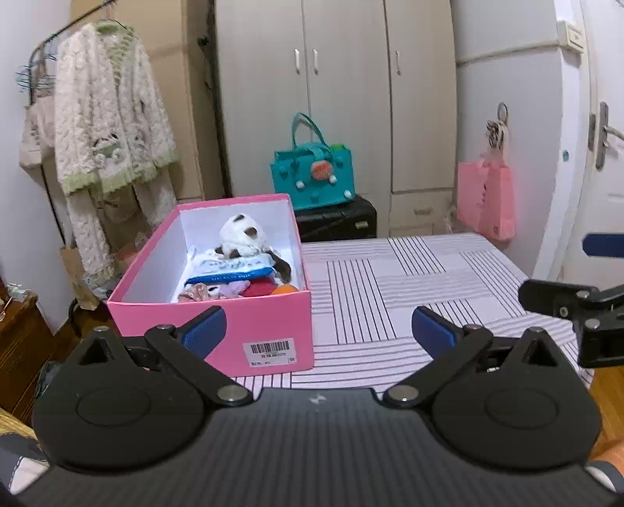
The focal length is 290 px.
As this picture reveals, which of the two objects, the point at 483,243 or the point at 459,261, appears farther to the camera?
the point at 483,243

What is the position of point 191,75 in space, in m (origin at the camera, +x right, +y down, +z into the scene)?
(-0.552, -0.741, 1.071)

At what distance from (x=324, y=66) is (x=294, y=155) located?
15.70 inches

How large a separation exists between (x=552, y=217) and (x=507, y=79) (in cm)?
53.4

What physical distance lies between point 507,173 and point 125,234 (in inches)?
67.06

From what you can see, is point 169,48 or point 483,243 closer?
point 483,243

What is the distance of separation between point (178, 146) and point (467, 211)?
1297 mm

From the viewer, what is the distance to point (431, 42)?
1.007 metres

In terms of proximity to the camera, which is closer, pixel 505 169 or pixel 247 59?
pixel 505 169

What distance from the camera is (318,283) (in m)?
0.451

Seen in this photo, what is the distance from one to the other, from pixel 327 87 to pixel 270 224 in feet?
2.696

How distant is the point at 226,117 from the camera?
1059 millimetres

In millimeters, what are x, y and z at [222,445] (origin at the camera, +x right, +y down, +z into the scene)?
(-17, 39, 43)

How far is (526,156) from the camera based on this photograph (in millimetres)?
774

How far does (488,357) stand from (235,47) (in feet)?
4.051

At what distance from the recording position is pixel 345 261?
507mm

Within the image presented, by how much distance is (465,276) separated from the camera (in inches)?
17.28

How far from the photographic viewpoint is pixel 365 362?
0.999 ft

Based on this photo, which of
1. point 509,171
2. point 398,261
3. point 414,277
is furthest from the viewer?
point 509,171

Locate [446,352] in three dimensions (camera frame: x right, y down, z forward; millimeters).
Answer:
(40, 33, 77)

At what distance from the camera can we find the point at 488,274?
0.436 metres

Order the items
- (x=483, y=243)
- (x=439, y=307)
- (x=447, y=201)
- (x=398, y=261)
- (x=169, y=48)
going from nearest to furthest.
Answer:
(x=439, y=307), (x=398, y=261), (x=483, y=243), (x=169, y=48), (x=447, y=201)

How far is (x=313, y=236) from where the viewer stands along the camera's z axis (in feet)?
3.549
